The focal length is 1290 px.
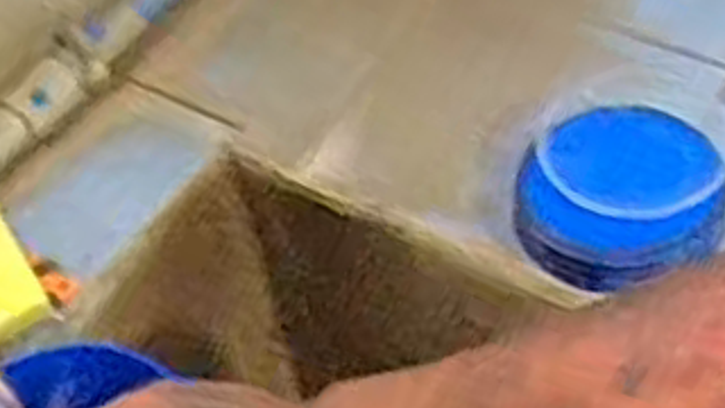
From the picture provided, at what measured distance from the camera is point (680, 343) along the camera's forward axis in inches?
16.63

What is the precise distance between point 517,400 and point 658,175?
300 mm

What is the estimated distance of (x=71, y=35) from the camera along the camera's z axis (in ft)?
2.745

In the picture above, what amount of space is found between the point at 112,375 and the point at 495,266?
26.1cm

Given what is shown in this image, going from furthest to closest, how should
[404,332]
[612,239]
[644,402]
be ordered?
[404,332] > [612,239] > [644,402]

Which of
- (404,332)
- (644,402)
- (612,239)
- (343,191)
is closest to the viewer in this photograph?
(644,402)

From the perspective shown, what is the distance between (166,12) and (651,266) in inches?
15.73

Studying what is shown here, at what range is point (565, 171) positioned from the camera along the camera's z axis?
714 mm

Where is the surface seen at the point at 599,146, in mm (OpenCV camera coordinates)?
(135, -33, 727)

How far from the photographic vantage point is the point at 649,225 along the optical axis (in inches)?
27.30

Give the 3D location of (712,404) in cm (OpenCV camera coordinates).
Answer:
(11.5, 6.6, 41.3)

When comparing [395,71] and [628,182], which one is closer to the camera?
[628,182]

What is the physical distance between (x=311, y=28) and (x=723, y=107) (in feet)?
0.952

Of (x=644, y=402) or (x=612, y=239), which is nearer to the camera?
(x=644, y=402)

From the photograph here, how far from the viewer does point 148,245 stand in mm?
776

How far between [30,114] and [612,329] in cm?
48.1

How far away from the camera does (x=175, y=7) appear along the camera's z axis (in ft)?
2.987

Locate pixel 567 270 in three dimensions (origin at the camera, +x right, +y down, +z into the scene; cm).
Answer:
(11.2, 3.7, 69.8)

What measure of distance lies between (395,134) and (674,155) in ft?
0.592

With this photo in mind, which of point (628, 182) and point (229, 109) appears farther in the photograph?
point (229, 109)

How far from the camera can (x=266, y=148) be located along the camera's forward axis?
0.801 m

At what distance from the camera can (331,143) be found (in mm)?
804

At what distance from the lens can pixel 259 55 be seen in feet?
2.873
